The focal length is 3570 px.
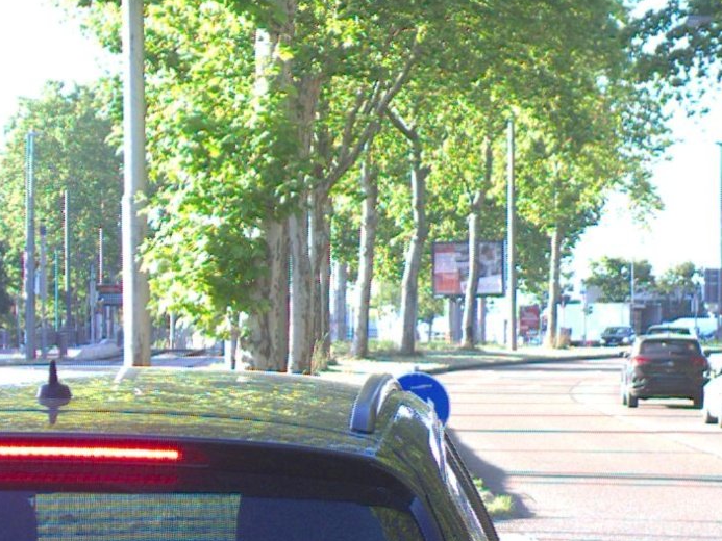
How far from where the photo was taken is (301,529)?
4.97m

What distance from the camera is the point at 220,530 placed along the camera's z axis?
16.5ft

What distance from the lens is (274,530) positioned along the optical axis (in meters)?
5.00

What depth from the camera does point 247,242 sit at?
134 ft

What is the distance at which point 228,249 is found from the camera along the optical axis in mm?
41028

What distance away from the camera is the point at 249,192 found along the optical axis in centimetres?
4077

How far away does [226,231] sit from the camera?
4091 centimetres

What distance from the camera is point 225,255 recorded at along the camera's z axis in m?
40.5
